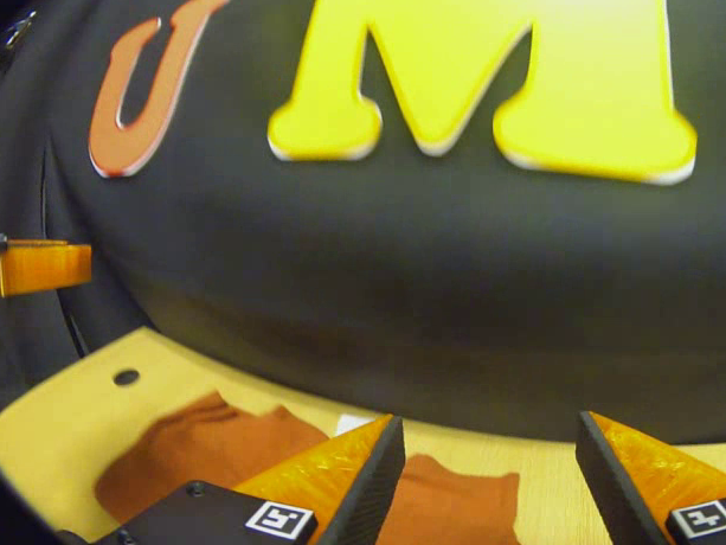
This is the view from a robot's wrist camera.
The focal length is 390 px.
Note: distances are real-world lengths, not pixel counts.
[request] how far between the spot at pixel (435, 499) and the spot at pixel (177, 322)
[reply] Approx. 0.478 metres
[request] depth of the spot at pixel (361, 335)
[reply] Approx. 0.403 metres
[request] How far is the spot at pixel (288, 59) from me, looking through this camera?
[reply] Approx. 0.332 metres
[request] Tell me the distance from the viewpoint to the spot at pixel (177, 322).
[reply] Approx. 0.572 metres
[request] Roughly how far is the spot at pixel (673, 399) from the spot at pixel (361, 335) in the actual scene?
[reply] Approx. 0.347 metres
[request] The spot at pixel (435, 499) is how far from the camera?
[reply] Approx. 0.319 metres
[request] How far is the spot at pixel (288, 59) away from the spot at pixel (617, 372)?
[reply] Approx. 0.488 metres
